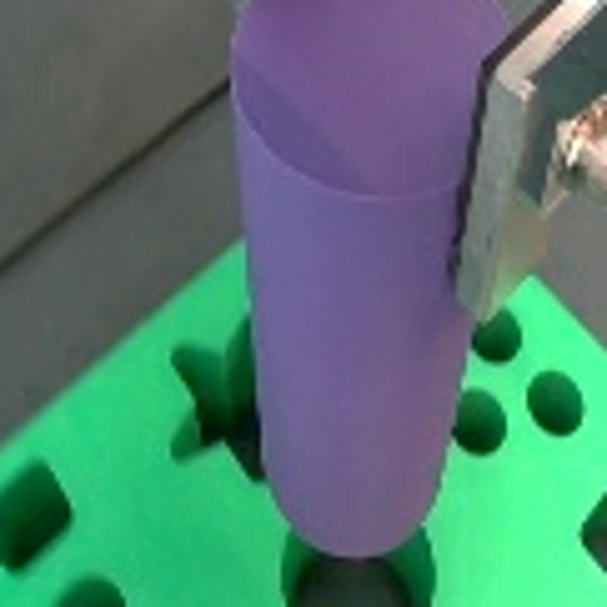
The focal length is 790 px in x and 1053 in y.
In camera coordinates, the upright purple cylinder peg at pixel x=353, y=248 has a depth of 13 cm.
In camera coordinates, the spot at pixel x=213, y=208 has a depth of 41 cm.
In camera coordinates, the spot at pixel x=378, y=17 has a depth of 15 cm.
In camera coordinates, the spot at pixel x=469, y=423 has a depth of 32 cm.
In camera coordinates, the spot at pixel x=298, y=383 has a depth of 17 cm.
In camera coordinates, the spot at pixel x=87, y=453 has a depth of 29 cm.
